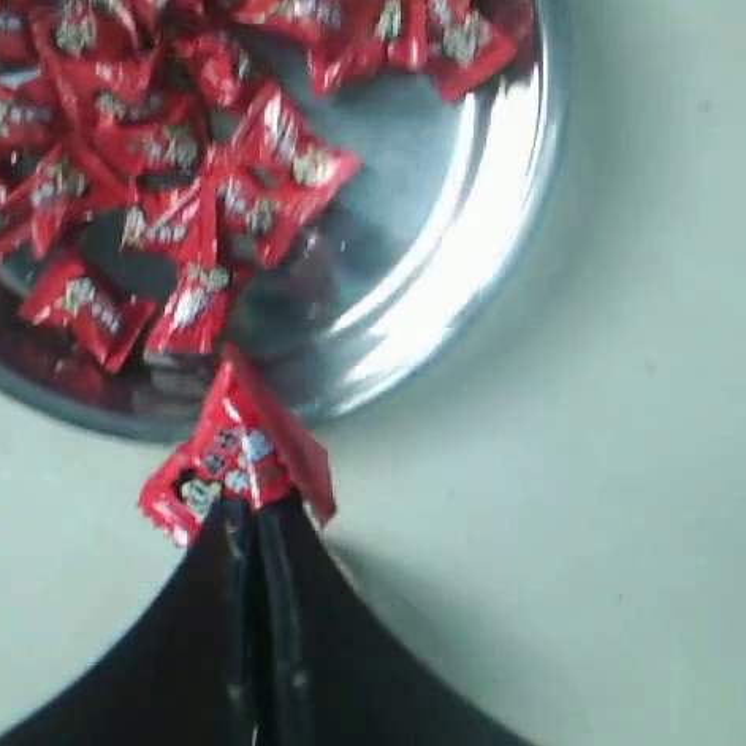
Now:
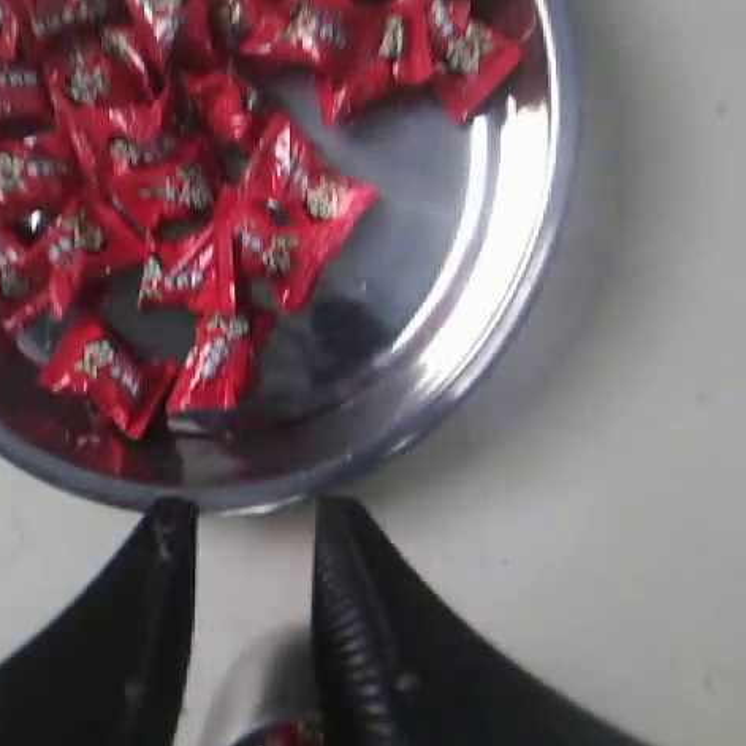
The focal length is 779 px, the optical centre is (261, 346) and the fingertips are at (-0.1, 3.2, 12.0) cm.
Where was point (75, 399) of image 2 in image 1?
[54, 331]
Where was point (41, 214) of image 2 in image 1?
[23, 156]
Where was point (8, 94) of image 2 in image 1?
out of view
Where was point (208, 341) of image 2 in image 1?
[188, 290]
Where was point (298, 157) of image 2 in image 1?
[286, 127]
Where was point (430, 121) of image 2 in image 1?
[420, 100]
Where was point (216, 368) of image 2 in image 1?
[194, 315]
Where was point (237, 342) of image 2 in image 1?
[216, 294]
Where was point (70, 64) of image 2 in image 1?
[56, 13]
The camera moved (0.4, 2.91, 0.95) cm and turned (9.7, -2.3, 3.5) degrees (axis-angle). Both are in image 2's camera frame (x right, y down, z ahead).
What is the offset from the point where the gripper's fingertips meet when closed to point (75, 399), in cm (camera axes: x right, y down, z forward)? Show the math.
Match in image 1: (54, 331)
Lens distortion: small
Without the rotation = (54, 331) rotated by (-9.7, 2.3, -3.5) degrees = (88, 475)
Shift in y = 475 - 399 = 76 px
Pixels from centre = 475 - 346 = 129 px
Depth = (focal length × move down - pixels from centre × move ahead) / shift = (779 × 2.91 - 129 × 0.95) / 76 = (2266.89 - 122.55) / 76 = 2144.34 / 76 = 28.2 cm
Right of the camera = (x - centre x) × depth / focal length = (75 - 261) × 28.2 / 779 = -6.7 cm
Down from the camera = (y - centre y) × depth / focal length = (399 - 346) × 28.2 / 779 = 1.9 cm
From the fingertips = (right, down, depth) - fingertips = (-6.7, 1.9, 28.2) - (-0.1, 3.2, 12.0) = (-6.6, -1.3, 16.2) cm
Between the fingers? no
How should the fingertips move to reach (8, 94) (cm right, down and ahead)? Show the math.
Match in image 1: out of view, so can't triangulate
Depth by eye ≈ 26.8 cm
Right of the camera = (x - centre x) × depth / focal length = (8 - 261) × 26.8 / 779 = -8.7 cm
Down from the camera = (y - centre y) × depth / focal length = (94 - 346) × 26.8 / 779 = -8.7 cm
From the fingertips = (right, down, depth) - fingertips = (-8.7, -8.7, 26.8) - (-0.1, 3.2, 12.0) = (-8.6, -11.9, 14.8) cm
Between the fingers? no
